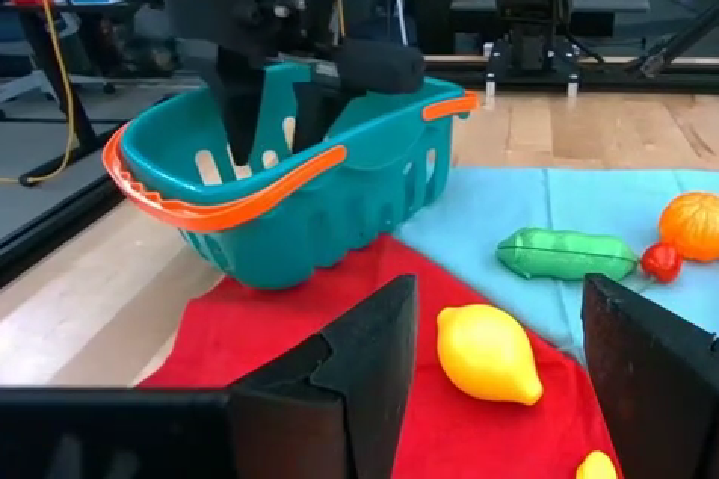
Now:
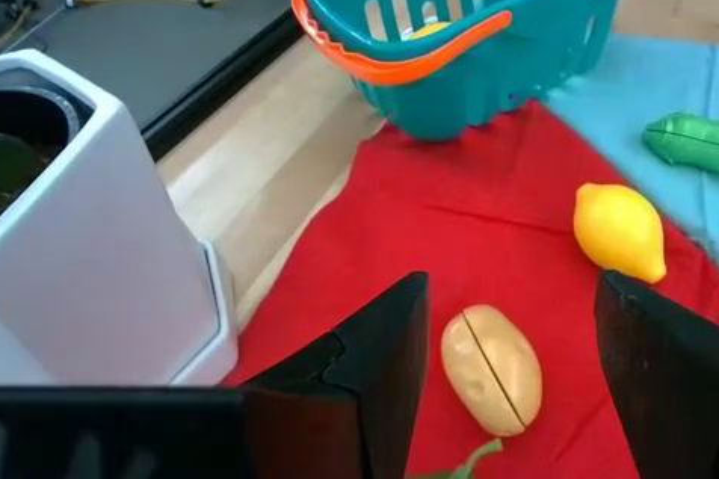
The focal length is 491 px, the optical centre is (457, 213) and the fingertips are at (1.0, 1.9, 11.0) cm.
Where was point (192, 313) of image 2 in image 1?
out of view
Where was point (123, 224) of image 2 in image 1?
out of view
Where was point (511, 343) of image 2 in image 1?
out of view
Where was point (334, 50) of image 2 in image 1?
[150, 200]
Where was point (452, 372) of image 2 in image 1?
out of view
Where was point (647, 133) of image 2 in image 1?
[499, 252]
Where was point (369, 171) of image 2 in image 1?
[199, 333]
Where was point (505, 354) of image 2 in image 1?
out of view
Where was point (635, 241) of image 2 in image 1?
[504, 359]
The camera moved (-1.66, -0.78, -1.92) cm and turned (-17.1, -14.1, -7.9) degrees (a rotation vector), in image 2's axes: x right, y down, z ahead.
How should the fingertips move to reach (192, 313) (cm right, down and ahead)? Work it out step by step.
Match in image 1: out of view, so can't triangulate
Depth ≈ 22.1 cm
Right of the camera = (x - centre x) × depth / focal length = (192 - 457) × 22.1 / 491 = -11.9 cm
Down from the camera = (y - centre y) × depth / focal length = (313 - 213) × 22.1 / 491 = 4.5 cm
From the fingertips = (right, down, depth) - fingertips = (-11.9, 4.5, 22.1) - (1.0, 1.9, 11.0) = (-12.9, 2.6, 11.1) cm
Would the fingertips close on that exact spot? no
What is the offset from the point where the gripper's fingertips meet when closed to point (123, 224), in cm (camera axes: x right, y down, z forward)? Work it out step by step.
Match in image 1: out of view, so can't triangulate
Depth ≈ 17.4 cm
Right of the camera ≈ -12.0 cm
Down from the camera ≈ 0.4 cm
From the fingertips = (right, down, depth) - fingertips = (-12.0, 0.4, 17.4) - (1.0, 1.9, 11.0) = (-13.0, -1.5, 6.4) cm
Would the fingertips close on that exact spot? no
